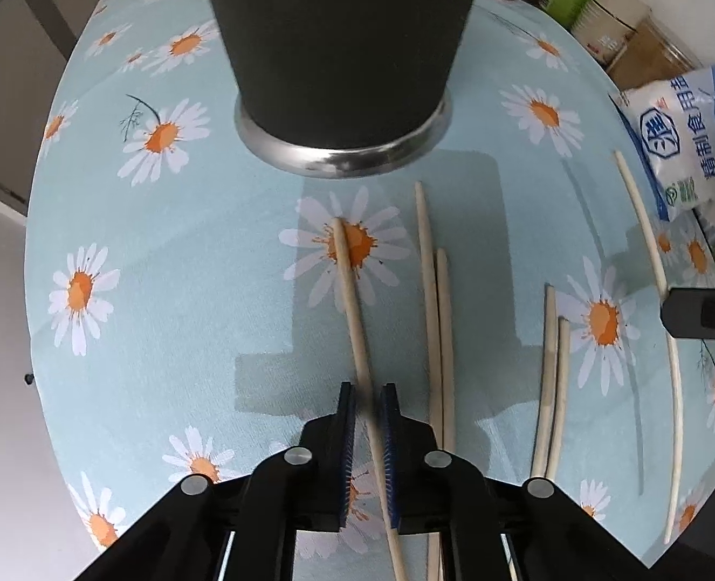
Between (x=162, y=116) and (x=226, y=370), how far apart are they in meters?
0.160

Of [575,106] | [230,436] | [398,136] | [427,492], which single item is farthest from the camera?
[575,106]

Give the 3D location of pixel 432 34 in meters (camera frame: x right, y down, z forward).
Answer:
(0.025, -0.091, 0.089)

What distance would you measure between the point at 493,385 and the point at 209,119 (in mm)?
199

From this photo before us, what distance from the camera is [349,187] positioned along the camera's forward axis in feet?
0.484

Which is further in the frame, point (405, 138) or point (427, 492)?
point (405, 138)

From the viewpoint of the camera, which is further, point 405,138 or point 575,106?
point 575,106

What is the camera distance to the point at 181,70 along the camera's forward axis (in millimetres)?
171

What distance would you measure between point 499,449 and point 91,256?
225mm

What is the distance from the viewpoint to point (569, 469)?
0.118m

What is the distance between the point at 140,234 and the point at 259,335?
0.281ft

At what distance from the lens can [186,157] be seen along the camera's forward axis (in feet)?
0.498

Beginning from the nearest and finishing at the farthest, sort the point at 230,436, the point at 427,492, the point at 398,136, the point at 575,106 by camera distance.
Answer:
the point at 427,492 < the point at 230,436 < the point at 398,136 < the point at 575,106

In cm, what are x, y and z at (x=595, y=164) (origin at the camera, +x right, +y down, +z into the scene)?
(14.6, -8.2, 15.8)

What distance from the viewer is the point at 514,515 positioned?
59mm

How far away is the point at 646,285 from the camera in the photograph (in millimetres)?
140

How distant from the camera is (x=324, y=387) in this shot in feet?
0.416

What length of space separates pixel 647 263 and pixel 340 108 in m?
0.190

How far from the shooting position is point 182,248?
0.458ft

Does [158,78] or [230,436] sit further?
[158,78]

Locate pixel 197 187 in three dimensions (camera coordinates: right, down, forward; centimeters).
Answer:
(-8.0, -5.2, 14.7)

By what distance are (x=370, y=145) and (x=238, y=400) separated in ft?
0.407

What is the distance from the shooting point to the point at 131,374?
4.94 inches
